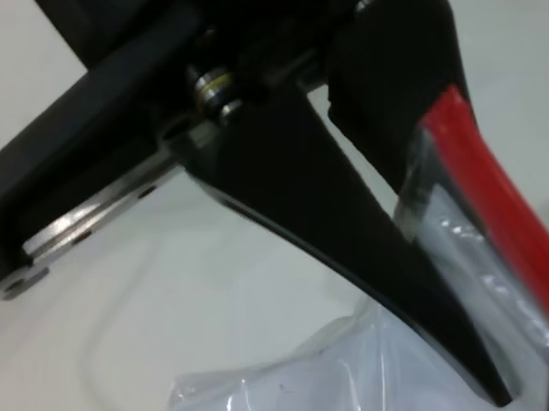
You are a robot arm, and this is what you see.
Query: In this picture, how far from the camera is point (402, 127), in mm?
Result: 143mm
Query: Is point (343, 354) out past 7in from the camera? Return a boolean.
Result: true
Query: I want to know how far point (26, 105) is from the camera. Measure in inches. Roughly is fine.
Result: 19in
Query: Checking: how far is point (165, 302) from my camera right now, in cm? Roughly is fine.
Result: 33cm
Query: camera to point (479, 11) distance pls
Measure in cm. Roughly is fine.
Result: 35cm
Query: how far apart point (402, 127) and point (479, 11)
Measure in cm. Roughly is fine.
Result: 23cm
